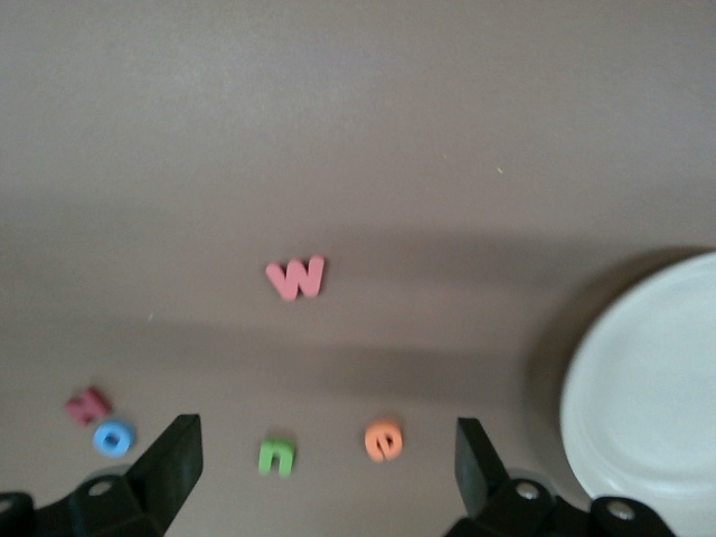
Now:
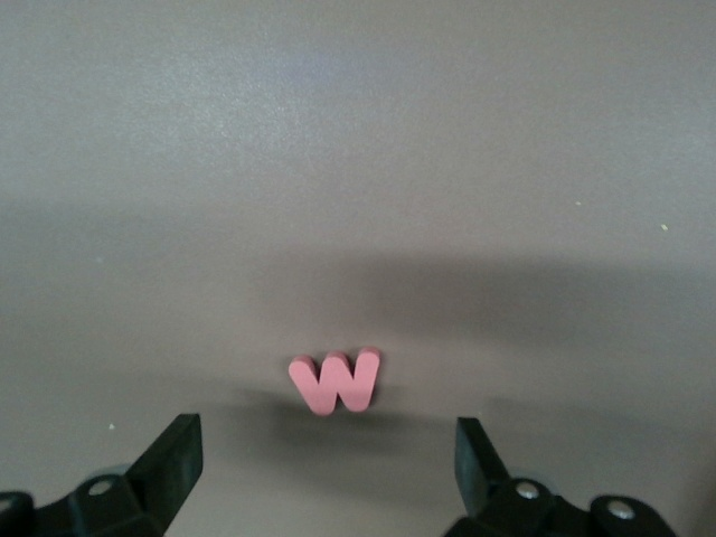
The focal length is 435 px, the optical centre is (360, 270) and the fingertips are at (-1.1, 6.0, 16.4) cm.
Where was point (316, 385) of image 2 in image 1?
[284, 281]
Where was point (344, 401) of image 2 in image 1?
[302, 290]
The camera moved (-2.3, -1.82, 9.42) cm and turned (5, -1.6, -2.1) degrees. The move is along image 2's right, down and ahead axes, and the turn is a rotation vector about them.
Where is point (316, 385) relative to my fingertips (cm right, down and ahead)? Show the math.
Same point in image 1: (284, 281)
Lens distortion: small
Corrected for the turn = (284, 281) rotated by (-5, 1.6, 2.1) degrees = (295, 316)
Parallax in y = 316 - 385 = -69 px
Pixels from centre = 316 - 270 = 46 px
Depth = (focal length · move down - pixels from centre · move ahead) / parallax = (435 · (-1.82) - 46 · 9.42) / (-69) = (-791.7 - 433.32) / (-69) = -1225.02 / (-69) = 17.8 cm
Right of the camera = (x - centre x) · depth / focal length = (316 - 360) · 17.8 / 435 = -1.8 cm
Down from the camera = (y - centre y) · depth / focal length = (385 - 270) · 17.8 / 435 = 4.7 cm
Offset = (right, down, depth) - fingertips = (-1.8, 4.7, 17.8) - (-1.1, 6.0, 16.4) = (-0.7, -1.3, 1.4) cm
Would the fingertips close on that exact spot? maybe
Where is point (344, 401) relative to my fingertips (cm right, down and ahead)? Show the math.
Same point in image 1: (302, 290)
Lens distortion: small
Corrected for the turn = (302, 290) rotated by (-5, 1.6, 2.1) degrees = (313, 326)
Parallax in y = 326 - 401 = -75 px
Pixels from centre = 326 - 270 = 56 px
Depth = (focal length · move down - pixels from centre · move ahead) / parallax = (435 · (-1.82) - 56 · 9.42) / (-75) = (-791.7 - 527.52) / (-75) = -1319.22 / (-75) = 17.6 cm
Right of the camera = (x - centre x) · depth / focal length = (344 - 360) · 17.6 / 435 = -0.6 cm
Down from the camera = (y - centre y) · depth / focal length = (401 - 270) · 17.6 / 435 = 5.3 cm
Offset = (right, down, depth) - fingertips = (-0.6, 5.3, 17.6) - (-1.1, 6.0, 16.4) = (0.5, -0.7, 1.2) cm
Would the fingertips close on that exact spot? maybe
